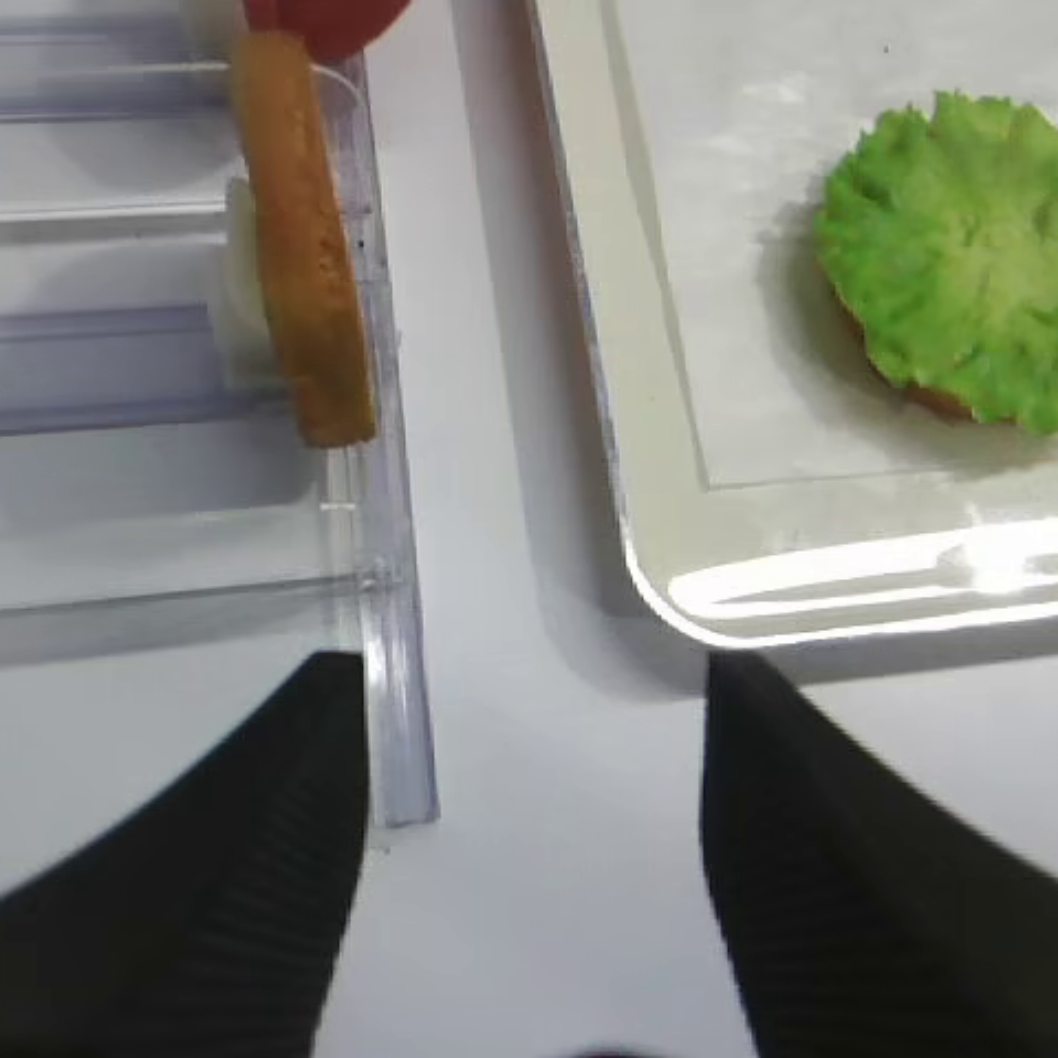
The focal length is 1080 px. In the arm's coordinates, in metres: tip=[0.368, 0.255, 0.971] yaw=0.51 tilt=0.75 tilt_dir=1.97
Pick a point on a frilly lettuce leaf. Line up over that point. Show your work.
Frilly lettuce leaf: pixel (1008, 270)
Where the gripper would land: (472, 822)
Error right in the picture: about 0.161 m
Error up in the picture: about 0.157 m
Picture right, in the arm's axes = (cos(yaw), sin(yaw)) = (cos(0.51), sin(0.51)) = (0.873, 0.488)
Picture up, in the arm's axes = (-sin(yaw), cos(yaw)) = (-0.488, 0.873)
Move = error right * picture right + error up * picture up = 0.161 * (0.873, 0.488) + 0.157 * (-0.488, 0.873) = (0.064, 0.216) m
New position = tip + move = (0.368, 0.255) + (0.064, 0.216) = (0.432, 0.471) m
Distance to move = sqrt(0.064^2 + 0.216^2) = 0.225 m
Lined up before the move (within 0.02 m)? 0.225 >= 0.02, so no
